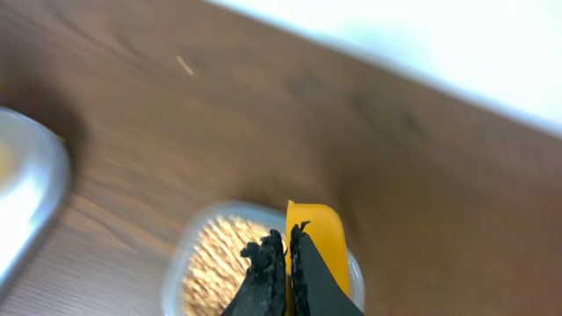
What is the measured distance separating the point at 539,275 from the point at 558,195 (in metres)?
0.125

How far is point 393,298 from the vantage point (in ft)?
1.054

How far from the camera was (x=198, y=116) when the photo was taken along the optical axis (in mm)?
359

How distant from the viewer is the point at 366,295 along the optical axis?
12.51 inches

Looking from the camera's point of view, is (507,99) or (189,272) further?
(507,99)

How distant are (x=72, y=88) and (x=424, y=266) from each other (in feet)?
1.572

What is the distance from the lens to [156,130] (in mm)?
345

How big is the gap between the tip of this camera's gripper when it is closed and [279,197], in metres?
0.246

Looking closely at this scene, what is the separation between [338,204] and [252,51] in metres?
0.241

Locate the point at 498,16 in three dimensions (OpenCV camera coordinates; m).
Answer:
(0.236, -0.151, 0.303)

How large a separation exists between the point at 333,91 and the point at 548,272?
1.179ft

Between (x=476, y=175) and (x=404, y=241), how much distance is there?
15.1 cm

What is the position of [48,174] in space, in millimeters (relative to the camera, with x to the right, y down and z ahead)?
(-224, 17, 276)

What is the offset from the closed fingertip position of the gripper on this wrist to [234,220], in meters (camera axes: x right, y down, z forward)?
(-0.040, 0.025, 0.169)

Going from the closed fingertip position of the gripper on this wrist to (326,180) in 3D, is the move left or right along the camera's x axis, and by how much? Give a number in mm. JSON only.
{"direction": "right", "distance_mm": 60}

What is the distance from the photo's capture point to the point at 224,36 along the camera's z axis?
404 mm

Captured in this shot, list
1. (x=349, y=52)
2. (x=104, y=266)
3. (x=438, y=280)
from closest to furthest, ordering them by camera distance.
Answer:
1. (x=104, y=266)
2. (x=438, y=280)
3. (x=349, y=52)

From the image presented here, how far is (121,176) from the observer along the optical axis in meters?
0.321

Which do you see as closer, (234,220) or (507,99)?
(234,220)

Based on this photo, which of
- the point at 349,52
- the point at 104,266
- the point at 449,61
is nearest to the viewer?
the point at 104,266

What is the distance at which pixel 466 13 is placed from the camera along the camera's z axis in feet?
1.022

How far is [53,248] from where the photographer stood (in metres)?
0.288

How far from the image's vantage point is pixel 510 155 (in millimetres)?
410

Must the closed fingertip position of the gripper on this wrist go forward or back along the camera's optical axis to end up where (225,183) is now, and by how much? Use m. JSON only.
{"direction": "forward", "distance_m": 0.241}

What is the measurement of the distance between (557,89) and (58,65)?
0.626 m

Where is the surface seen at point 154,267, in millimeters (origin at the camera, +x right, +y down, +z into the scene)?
(-129, 116, 297)
